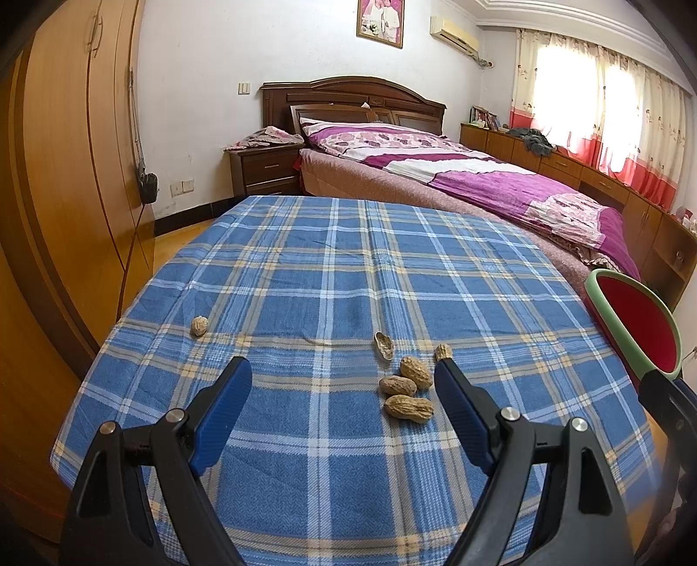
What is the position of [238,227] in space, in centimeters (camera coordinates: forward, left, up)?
(37.7, 16.2, 9.1)

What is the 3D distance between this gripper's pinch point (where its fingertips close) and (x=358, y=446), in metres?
0.067

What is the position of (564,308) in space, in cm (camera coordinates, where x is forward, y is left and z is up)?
(26.3, -28.7, -2.7)

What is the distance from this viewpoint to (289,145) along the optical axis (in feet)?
5.077

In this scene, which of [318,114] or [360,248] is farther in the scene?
[318,114]

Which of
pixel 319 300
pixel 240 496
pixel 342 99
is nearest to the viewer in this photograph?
pixel 240 496

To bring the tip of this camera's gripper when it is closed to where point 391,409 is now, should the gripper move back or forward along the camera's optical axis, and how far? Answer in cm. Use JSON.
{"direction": "forward", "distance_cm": 2.9}

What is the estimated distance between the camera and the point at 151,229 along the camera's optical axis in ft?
4.350

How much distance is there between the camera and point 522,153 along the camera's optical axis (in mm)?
2320

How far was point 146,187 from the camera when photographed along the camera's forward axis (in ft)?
3.537

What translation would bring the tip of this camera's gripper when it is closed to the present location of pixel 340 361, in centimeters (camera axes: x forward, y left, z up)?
(7.0, 0.4, -2.2)

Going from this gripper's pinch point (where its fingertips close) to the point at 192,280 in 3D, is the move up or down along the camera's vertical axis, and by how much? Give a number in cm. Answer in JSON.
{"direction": "up", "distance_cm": 4.3}

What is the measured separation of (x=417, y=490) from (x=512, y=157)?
345.6cm

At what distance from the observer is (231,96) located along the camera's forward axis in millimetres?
1398

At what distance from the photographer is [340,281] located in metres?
0.284

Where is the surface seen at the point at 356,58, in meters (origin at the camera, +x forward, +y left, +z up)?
(1.694, -0.100, 1.995)

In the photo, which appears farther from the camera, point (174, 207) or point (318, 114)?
point (318, 114)

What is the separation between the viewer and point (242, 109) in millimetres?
1503

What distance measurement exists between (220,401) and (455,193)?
104.3cm

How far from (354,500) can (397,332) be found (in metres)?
0.144

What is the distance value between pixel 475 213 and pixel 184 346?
92.4 cm

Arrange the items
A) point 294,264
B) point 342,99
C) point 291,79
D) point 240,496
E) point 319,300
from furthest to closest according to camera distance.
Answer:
1. point 342,99
2. point 291,79
3. point 294,264
4. point 319,300
5. point 240,496

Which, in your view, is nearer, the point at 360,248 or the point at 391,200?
the point at 360,248

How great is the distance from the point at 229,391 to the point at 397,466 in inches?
4.46

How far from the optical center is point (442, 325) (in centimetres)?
23.7

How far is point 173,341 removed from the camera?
0.200m

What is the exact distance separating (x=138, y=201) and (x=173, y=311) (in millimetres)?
1290
